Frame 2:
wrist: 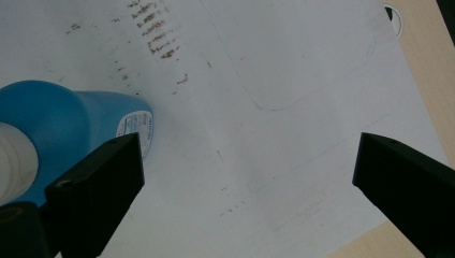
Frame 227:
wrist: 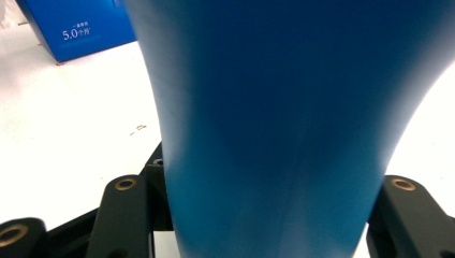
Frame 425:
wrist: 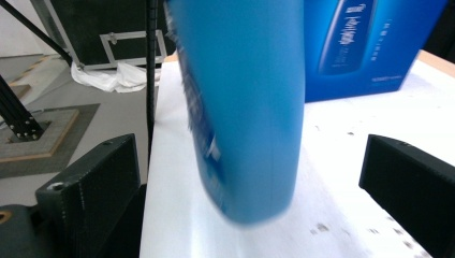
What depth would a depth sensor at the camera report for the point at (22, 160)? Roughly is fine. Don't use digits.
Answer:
one hundred twenty-three centimetres
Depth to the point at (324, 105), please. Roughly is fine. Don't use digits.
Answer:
thirty-five centimetres
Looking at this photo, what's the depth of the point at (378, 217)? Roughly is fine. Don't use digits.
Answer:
twenty-one centimetres
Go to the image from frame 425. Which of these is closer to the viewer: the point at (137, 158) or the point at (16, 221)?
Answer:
the point at (16, 221)
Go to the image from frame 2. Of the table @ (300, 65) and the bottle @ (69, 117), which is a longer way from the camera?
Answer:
the table
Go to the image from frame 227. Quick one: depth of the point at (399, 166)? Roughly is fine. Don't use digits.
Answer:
seventeen centimetres
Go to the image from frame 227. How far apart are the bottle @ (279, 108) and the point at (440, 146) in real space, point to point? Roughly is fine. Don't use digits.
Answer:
twenty centimetres
